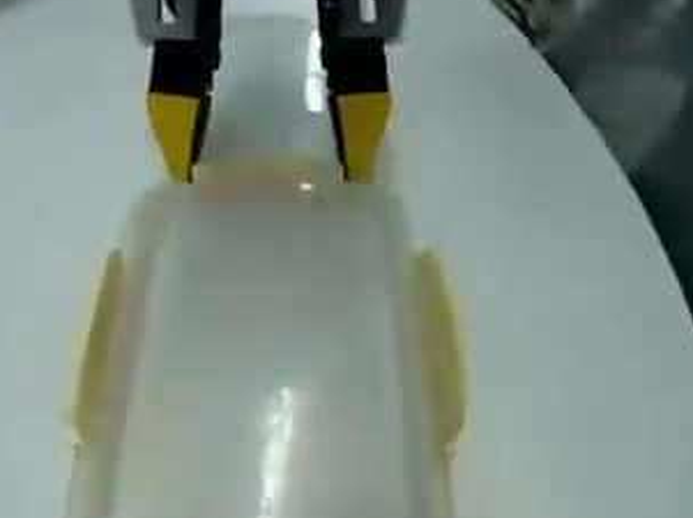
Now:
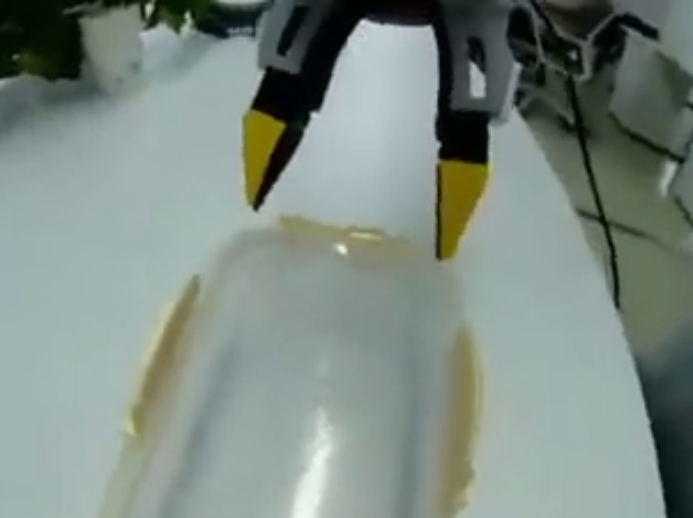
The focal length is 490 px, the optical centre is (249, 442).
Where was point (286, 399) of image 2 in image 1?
[261, 38]
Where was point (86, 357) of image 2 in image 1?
[110, 47]
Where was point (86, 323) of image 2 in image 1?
[107, 37]
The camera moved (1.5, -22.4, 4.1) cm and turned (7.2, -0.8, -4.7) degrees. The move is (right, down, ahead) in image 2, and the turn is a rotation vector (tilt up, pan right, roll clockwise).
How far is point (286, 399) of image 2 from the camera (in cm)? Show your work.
In image 1: (261, 38)
Lens distortion: too large to triangulate
Estimated depth ≈ 24.7 cm
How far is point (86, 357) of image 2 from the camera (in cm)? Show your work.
In image 1: (110, 47)
Lens distortion: too large to triangulate
Estimated depth ≈ 26.7 cm
